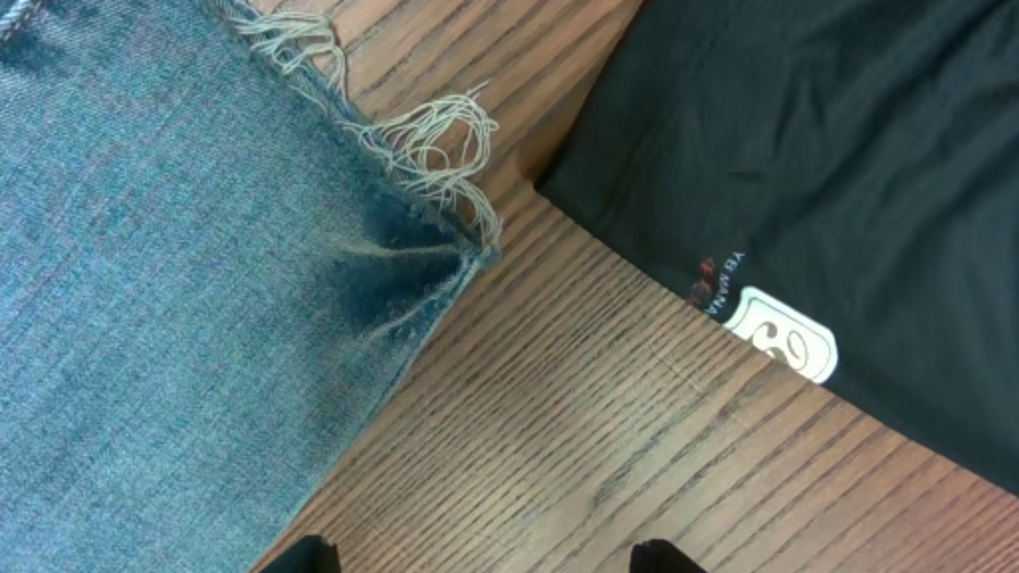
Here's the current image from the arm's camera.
Hey, how wide's the white label?

1.4 centimeters.

